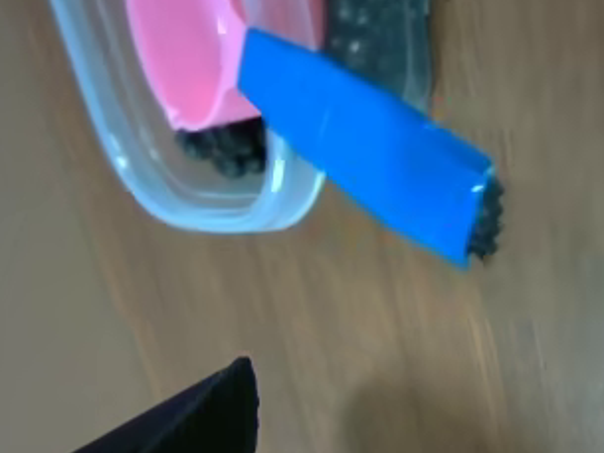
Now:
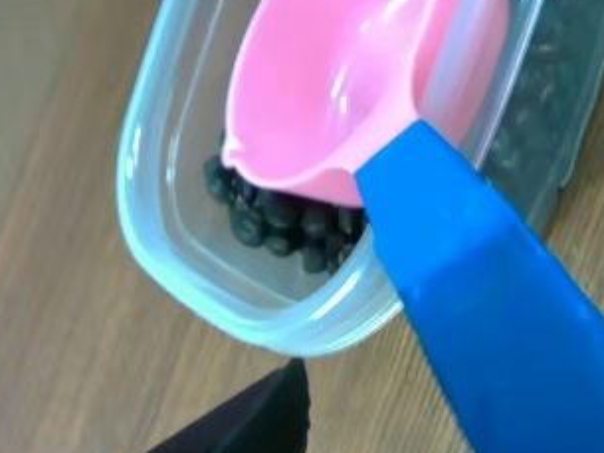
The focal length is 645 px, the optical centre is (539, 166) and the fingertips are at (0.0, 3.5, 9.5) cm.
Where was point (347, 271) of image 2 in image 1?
[271, 159]
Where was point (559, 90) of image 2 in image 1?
out of view
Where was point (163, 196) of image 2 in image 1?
[159, 172]
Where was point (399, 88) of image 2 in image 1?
[227, 13]
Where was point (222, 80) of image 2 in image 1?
[145, 71]
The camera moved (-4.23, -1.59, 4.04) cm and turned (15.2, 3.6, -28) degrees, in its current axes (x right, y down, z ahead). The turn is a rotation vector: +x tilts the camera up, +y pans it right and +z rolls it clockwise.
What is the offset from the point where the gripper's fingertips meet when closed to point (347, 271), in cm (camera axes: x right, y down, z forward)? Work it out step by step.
Same point in image 1: (271, 159)
Lens distortion: small
Corrected for the turn = (271, 159) rotated by (-15.2, -3.6, 28) degrees = (216, 187)
Disparity in x = 216 - 347 = -131 px
Pixels from centre = 216 - 539 = -323 px
Depth = (focal length · move right - pixels from centre · move ahead) / disparity = (645 · (-4.23) - (-323) · 4.04) / (-131) = (-2728.35 - (-1304.92)) / (-131) = -1423.43 / (-131) = 10.9 cm
Right of the camera = (x - centre x) · depth / focal length = (347 - 539) · 10.9 / 645 = -3.2 cm
Down from the camera = (y - centre y) · depth / focal length = (271 - 166) · 10.9 / 645 = 1.8 cm
Offset = (right, down, depth) - fingertips = (-3.2, 1.8, 10.9) - (0.0, 3.5, 9.5) = (-3.2, -1.7, 1.4) cm
Between the fingers? no
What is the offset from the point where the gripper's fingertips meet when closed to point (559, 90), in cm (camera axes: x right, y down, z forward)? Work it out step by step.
Same point in image 1: out of view, so can't triangulate
Depth by eye ≈ 16.1 cm
Right of the camera = (x - centre x) · depth / focal length = (559 - 539) · 16.1 / 645 = 0.5 cm
Down from the camera = (y - centre y) · depth / focal length = (90 - 166) · 16.1 / 645 = -1.9 cm
Offset = (right, down, depth) - fingertips = (0.5, -1.9, 16.1) - (0.0, 3.5, 9.5) = (0.5, -5.4, 6.6) cm
Between the fingers? no
